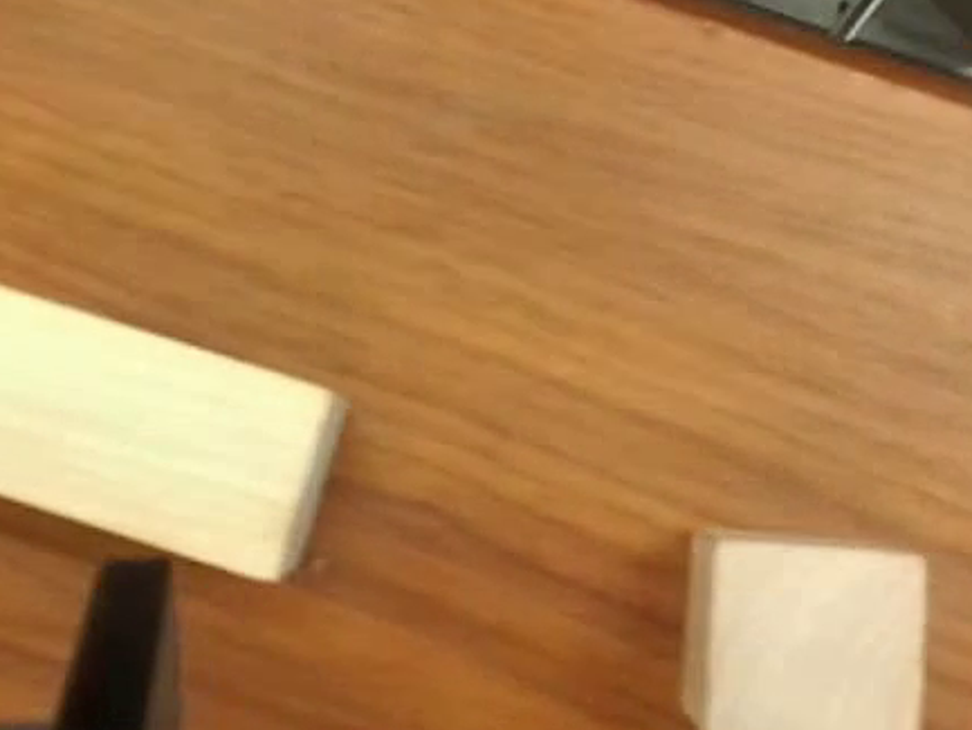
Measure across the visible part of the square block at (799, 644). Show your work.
Physical size ≈ 3.2 cm
Opposite edges: (689, 635), (921, 654)
Size in the image = √((921 − 689)² + (654 − 635)²) = 233 px
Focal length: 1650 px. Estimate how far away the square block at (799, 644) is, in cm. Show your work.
Depth = focal length × physical size / size in the image = 1650 × 3.2 / 233 = 22.7 cm
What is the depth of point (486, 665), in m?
0.263
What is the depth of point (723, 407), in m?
0.259
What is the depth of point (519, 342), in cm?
26.3
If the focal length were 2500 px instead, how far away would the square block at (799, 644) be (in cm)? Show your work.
Depth = focal length × physical size / size in the image = 2500 × 3.2 / 233 = 34.3 cm
